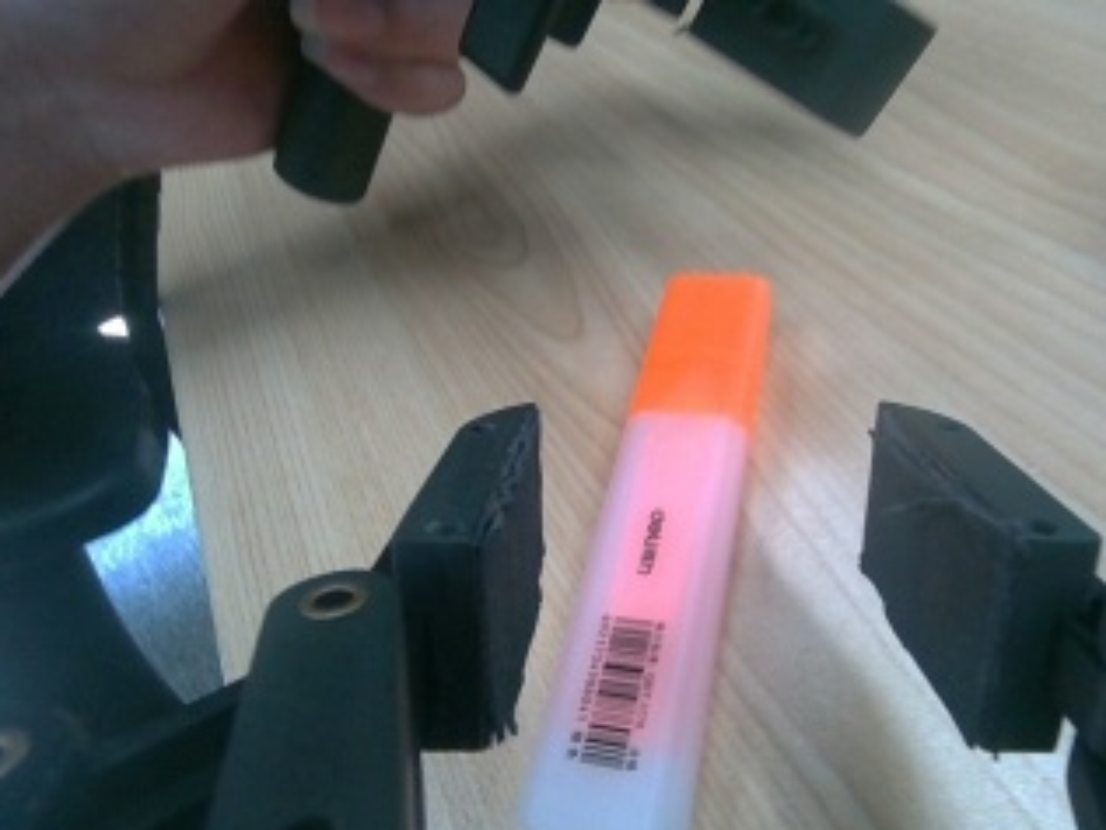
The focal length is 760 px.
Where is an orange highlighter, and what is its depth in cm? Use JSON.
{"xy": [673, 527], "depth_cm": 13.2}
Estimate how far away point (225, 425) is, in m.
0.194
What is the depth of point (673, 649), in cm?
12.0
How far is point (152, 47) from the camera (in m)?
0.157
